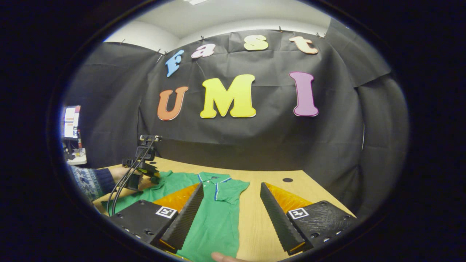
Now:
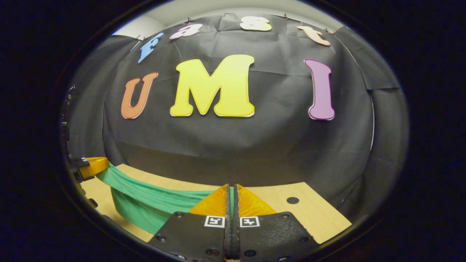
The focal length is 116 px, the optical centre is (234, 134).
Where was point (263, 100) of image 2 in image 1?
[261, 105]
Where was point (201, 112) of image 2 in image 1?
[222, 115]
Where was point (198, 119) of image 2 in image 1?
[219, 119]
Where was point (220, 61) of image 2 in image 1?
[232, 79]
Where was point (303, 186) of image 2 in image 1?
[300, 171]
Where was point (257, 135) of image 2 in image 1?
[258, 128]
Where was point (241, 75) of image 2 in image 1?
[246, 89]
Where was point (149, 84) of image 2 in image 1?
[182, 95]
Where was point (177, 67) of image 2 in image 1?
[203, 84]
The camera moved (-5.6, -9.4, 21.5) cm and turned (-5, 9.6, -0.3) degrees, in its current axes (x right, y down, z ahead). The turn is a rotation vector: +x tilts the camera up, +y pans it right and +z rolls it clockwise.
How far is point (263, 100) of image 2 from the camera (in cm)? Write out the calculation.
In image 1: (261, 105)
Lens distortion: too large to triangulate
Depth ≈ 39.2 cm
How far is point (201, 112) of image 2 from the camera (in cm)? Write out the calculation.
In image 1: (222, 115)
Lens distortion: small
Without the rotation = (222, 115) rotated by (5, -9.6, 0.3) degrees = (202, 103)
Shift in y = 103 - 112 = -9 px, too small to triangulate
Depth ≈ 41.6 cm
